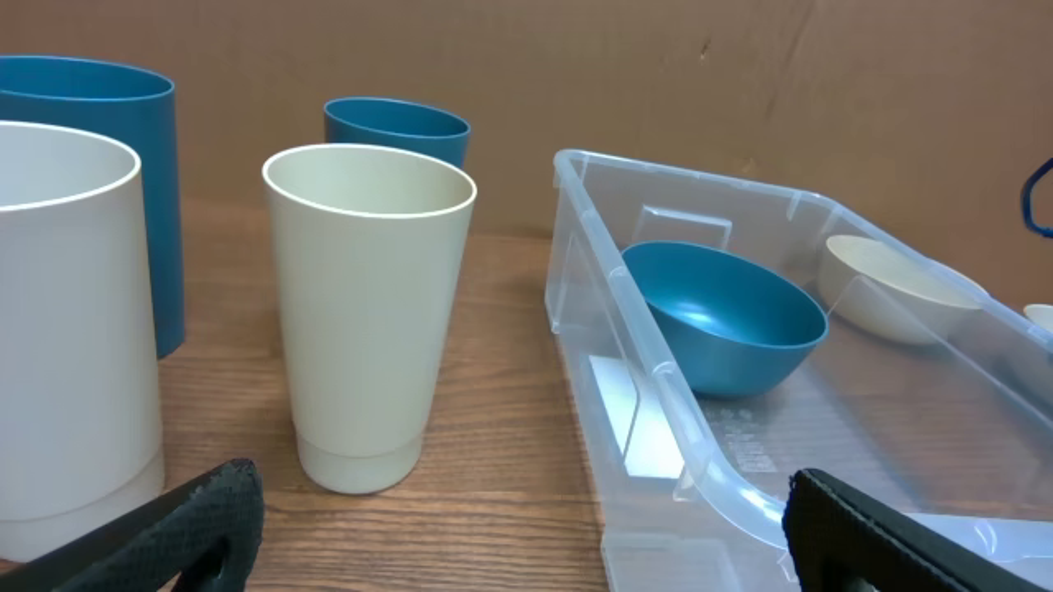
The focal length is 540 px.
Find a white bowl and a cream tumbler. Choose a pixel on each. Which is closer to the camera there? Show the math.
White bowl: pixel (933, 303), depth: about 37.6 cm
Cream tumbler: pixel (338, 222), depth: about 19.7 cm
Comparison: 19.7 < 37.6
Closer to the camera: cream tumbler
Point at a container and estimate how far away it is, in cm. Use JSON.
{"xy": [915, 418], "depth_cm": 37.8}
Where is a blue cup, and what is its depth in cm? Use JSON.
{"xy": [107, 104], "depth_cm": 25.6}
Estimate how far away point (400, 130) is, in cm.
35.1
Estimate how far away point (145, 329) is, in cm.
21.6
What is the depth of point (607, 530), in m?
0.288
